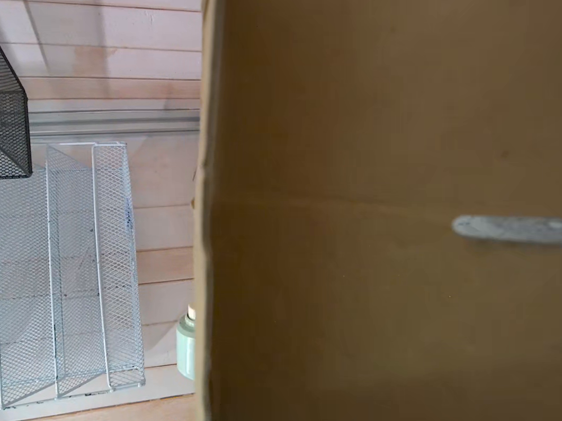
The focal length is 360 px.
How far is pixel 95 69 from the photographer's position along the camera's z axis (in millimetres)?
469

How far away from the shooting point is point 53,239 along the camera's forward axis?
1.676ft

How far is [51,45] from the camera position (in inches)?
16.07

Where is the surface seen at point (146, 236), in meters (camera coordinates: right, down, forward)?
(-0.239, 0.042, 0.594)

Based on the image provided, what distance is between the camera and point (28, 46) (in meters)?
0.400

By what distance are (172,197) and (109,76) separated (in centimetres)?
21.4

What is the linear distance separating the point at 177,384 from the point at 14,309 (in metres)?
0.293

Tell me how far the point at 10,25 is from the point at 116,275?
35.1 cm

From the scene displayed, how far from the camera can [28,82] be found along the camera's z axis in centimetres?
45.8

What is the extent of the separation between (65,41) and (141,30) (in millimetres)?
97

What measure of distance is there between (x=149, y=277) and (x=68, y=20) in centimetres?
37.6

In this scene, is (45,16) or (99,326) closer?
(45,16)

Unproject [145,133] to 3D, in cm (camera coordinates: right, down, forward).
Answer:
(-24.4, -13.0, 61.1)

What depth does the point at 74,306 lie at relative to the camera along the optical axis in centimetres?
50.7

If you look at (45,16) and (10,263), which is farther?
(10,263)

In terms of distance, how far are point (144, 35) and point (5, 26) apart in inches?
6.29

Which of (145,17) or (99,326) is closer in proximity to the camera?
(145,17)

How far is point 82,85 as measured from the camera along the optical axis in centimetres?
49.6

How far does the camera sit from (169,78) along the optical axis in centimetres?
52.8

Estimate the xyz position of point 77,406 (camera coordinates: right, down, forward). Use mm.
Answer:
(-331, 302, 503)

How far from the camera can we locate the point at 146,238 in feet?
1.946
